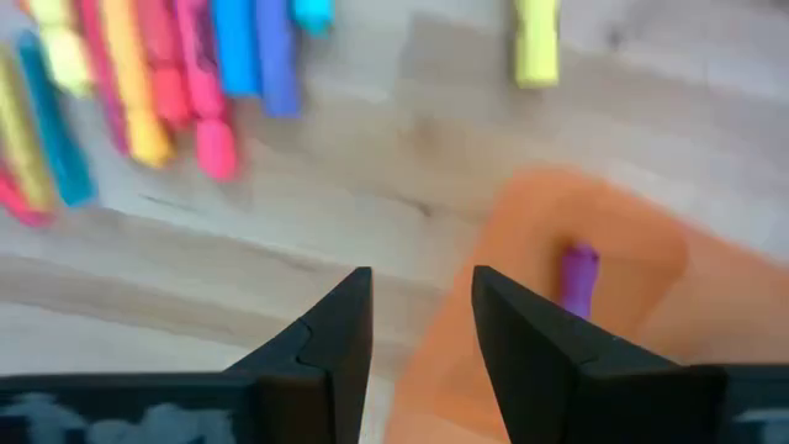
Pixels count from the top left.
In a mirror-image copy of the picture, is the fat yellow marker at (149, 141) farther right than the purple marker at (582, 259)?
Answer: yes
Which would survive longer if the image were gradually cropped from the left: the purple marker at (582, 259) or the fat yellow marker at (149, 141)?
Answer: the purple marker
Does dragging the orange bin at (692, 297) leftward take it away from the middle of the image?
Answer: no
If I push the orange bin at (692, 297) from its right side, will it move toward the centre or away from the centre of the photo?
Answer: toward the centre
